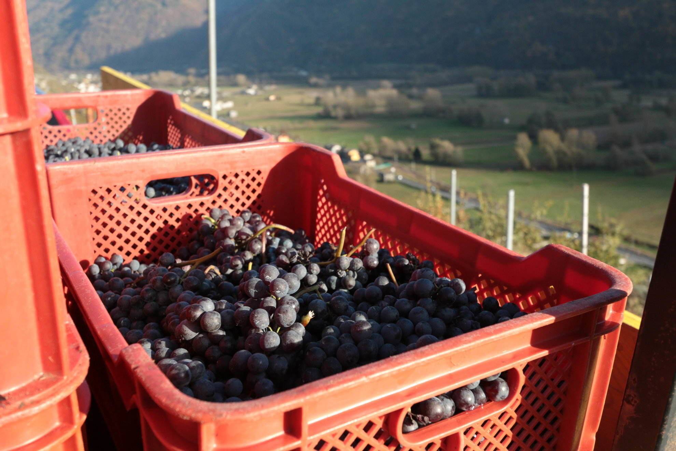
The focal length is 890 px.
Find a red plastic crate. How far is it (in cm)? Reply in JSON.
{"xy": [138, 120], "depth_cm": 165.8}
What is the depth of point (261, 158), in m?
1.514
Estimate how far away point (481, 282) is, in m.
1.422
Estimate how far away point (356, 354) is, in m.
1.374
